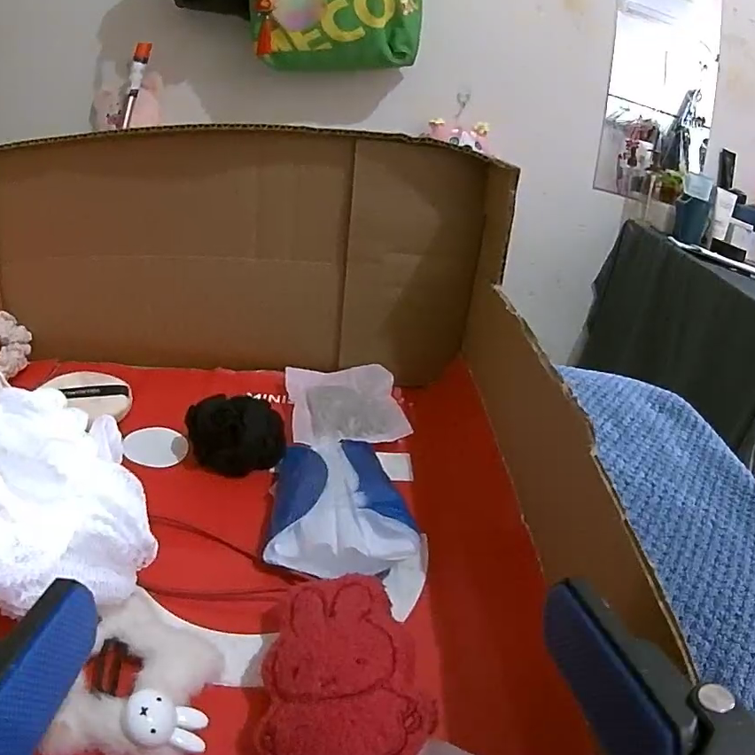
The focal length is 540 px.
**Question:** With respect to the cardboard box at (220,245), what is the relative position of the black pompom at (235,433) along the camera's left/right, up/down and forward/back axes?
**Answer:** right 1.6 centimetres, down 9.8 centimetres, back 4.4 centimetres

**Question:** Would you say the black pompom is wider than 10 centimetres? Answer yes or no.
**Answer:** no

